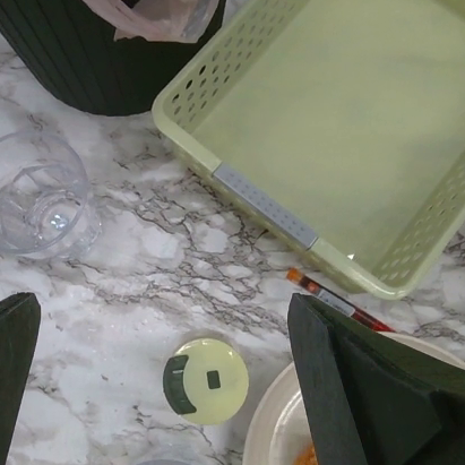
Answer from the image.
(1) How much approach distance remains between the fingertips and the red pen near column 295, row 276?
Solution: 0.129m.
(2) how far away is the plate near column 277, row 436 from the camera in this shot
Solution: 0.336m.
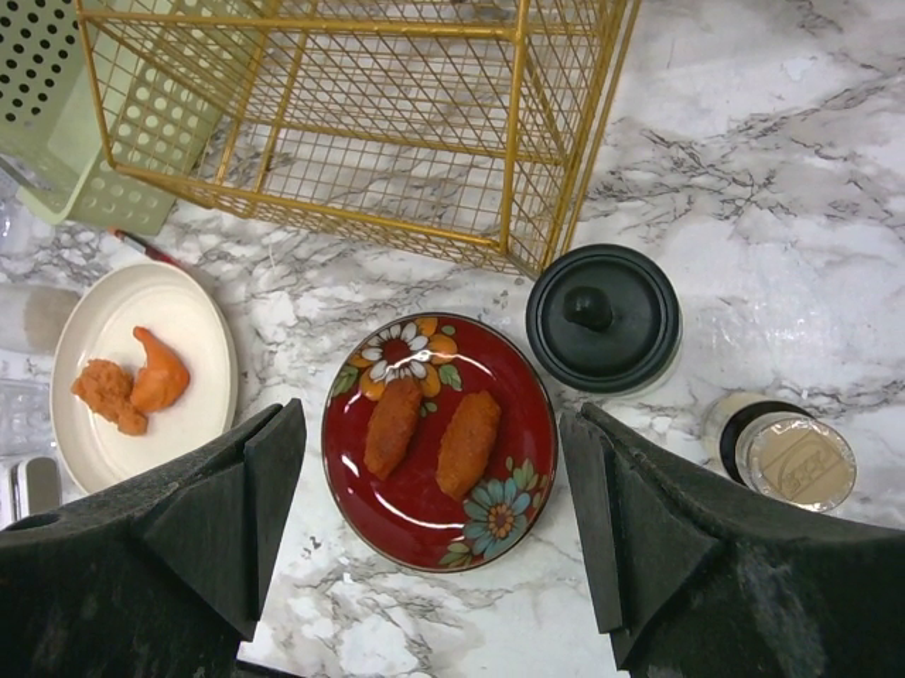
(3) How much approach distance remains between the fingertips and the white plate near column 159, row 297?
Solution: 0.247m.
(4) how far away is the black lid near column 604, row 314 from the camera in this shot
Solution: 0.196m.
